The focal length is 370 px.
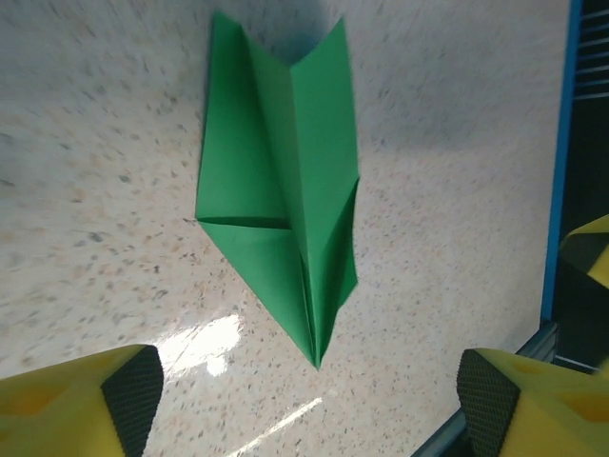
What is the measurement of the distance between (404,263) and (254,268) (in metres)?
0.147

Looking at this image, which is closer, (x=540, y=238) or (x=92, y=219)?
(x=92, y=219)

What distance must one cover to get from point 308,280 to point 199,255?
0.193 ft

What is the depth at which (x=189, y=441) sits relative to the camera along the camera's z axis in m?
0.190

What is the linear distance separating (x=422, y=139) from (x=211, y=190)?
186mm

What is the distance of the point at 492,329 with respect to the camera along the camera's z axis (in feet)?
1.452

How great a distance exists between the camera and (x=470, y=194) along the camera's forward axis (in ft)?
1.177

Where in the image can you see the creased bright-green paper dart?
(284, 190)

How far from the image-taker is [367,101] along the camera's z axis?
9.63 inches

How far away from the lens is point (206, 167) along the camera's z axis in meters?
0.176

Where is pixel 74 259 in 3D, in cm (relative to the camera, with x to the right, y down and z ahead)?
(-9.1, 1.2, 14.5)

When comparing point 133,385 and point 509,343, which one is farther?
point 509,343

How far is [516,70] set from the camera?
1.288ft

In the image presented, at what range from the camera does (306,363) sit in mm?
239

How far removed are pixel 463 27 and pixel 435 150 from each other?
110 mm

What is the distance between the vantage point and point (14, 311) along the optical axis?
135 mm

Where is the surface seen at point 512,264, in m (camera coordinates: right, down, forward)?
(0.259, 0.045, 0.457)

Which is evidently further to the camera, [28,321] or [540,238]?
[540,238]
